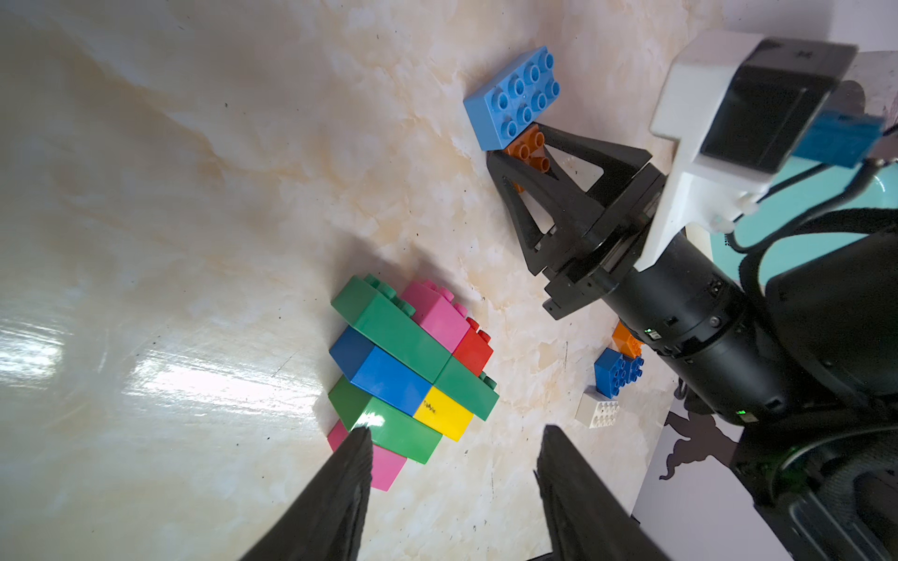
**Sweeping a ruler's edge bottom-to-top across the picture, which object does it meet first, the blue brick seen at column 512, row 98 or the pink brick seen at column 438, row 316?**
the pink brick

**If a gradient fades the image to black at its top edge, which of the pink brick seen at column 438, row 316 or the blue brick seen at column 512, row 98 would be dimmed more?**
the blue brick

